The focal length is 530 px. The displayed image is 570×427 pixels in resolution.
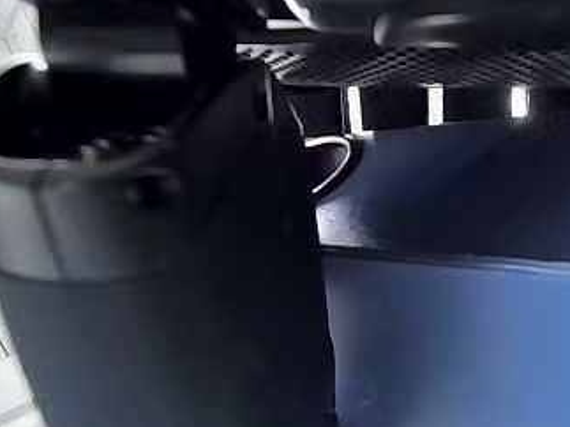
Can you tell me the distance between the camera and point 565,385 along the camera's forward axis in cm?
5.9

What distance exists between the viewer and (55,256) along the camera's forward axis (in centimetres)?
4.8

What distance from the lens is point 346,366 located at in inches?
3.27

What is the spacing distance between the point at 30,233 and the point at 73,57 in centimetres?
1.7

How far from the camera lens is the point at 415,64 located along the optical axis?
0.262 ft

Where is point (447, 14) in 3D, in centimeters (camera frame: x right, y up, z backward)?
(1.6, 2.0, -5.1)

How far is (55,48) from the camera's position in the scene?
5.4 centimetres

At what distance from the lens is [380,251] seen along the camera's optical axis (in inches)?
2.90

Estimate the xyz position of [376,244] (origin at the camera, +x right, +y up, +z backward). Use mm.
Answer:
(13, -4, -76)

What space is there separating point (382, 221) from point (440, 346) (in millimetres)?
22

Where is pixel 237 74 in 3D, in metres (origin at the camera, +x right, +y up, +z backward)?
(-0.004, 0.014, -0.055)

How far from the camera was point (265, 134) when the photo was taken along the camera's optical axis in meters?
0.059

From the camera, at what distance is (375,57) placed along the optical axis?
0.259ft

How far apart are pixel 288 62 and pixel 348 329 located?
1.59 inches

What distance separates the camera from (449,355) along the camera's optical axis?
0.069m

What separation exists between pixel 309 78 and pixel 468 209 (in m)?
0.034

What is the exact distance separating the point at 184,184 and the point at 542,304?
0.136 ft
